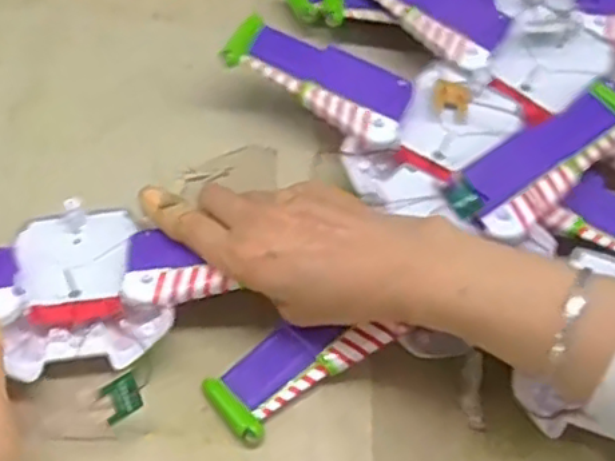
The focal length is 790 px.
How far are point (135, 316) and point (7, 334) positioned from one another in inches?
2.62

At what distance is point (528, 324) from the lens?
35.0 centimetres

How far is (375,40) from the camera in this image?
0.565 m

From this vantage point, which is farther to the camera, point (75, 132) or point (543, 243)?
point (75, 132)

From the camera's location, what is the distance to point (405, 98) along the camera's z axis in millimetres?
509

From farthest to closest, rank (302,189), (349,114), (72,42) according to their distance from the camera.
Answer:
(72,42) → (349,114) → (302,189)

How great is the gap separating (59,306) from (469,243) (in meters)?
0.217

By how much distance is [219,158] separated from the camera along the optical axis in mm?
511

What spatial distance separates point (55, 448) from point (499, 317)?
226 millimetres

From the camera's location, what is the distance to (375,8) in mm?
554

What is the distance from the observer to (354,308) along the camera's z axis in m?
0.387

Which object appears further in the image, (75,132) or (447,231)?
(75,132)

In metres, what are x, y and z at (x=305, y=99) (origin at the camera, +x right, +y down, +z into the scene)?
(-0.001, -0.081, 0.493)

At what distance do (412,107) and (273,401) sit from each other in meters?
0.210

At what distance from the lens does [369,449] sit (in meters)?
0.409

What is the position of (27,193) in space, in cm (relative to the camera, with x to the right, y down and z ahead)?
(-17.5, -2.3, 48.9)

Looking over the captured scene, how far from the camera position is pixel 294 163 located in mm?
517

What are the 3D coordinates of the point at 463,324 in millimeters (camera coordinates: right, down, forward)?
(71, 43, 364)

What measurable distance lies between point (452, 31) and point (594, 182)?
139 millimetres

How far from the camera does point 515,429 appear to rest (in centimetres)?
42.0

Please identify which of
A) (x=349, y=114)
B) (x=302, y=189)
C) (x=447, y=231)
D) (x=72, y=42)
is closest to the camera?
(x=447, y=231)

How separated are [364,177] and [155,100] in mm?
155

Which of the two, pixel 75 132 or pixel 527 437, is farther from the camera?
pixel 75 132
